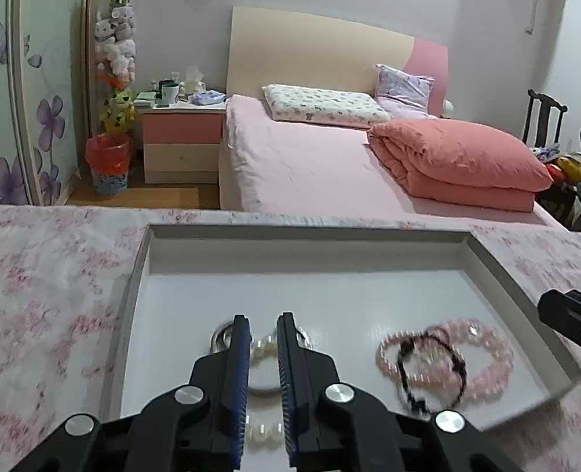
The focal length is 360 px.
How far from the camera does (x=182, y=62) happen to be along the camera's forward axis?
1891mm

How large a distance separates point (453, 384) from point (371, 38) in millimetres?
2253

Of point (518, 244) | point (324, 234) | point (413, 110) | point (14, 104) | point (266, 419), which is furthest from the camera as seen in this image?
point (413, 110)

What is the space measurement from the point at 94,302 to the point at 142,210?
0.466 ft

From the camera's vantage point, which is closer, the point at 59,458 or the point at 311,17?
the point at 59,458

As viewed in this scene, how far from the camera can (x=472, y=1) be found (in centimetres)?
194.7

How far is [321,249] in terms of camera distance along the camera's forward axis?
32.3 centimetres

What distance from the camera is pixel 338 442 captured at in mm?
68

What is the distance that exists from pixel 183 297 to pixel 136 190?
1812 millimetres

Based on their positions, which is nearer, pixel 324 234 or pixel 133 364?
pixel 133 364

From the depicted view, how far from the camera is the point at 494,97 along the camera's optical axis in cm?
239.1

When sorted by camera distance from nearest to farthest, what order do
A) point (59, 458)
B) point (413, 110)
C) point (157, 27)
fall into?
point (59, 458)
point (157, 27)
point (413, 110)

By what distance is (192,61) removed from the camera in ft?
6.241

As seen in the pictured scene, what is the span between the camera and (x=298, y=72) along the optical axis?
2010 millimetres

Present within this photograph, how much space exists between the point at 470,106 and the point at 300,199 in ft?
6.841

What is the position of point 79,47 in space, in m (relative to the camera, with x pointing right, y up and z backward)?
(-1.199, 1.103, -1.586)

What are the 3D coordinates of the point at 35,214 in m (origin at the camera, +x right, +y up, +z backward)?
(-0.279, 0.024, -0.320)

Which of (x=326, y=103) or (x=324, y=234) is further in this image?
(x=326, y=103)

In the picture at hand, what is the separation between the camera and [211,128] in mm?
1834

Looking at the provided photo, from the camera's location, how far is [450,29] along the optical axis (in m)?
2.052

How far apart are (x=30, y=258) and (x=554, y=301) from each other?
394 millimetres

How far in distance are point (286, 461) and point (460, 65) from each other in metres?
2.771

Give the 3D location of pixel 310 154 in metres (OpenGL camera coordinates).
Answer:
(0.085, 0.332, -1.428)
